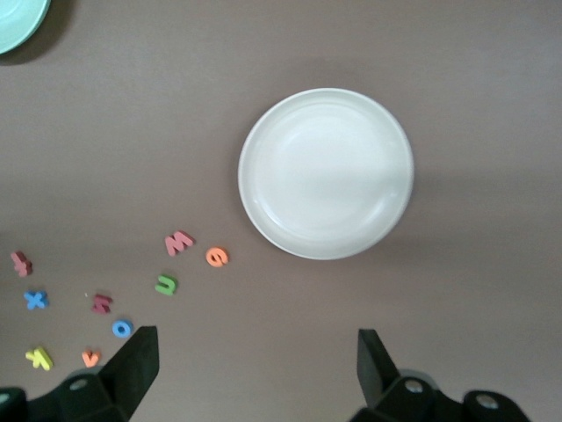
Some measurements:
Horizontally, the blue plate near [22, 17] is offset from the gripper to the left.
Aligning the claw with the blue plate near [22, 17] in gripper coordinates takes 10.5 in left and 9.6 in up.
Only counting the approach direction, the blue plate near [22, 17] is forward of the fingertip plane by 9.1 in.
